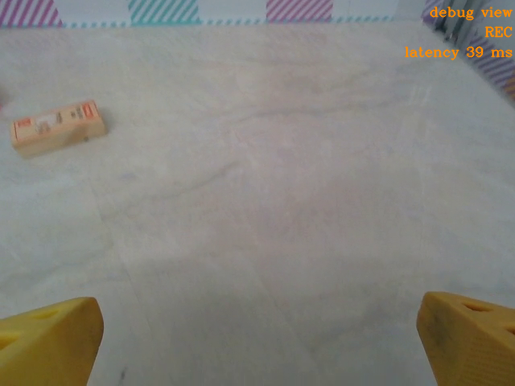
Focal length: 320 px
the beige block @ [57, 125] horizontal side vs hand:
left
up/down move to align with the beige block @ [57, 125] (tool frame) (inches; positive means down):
-0.7
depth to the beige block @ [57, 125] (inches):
8.8
